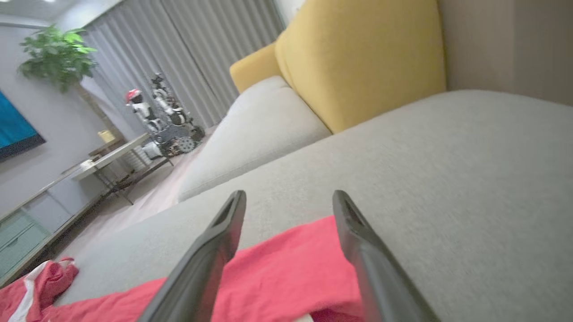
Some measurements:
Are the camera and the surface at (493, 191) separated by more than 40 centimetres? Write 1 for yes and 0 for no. 0
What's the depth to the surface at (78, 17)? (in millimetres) Approx. 2859 millimetres.
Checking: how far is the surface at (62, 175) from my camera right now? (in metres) Approx. 2.117 metres.
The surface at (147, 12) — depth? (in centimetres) Approx. 297.3 centimetres.
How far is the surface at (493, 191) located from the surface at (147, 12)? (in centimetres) Approx. 421.2 centimetres.
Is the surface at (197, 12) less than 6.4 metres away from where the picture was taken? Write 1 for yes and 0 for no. 1
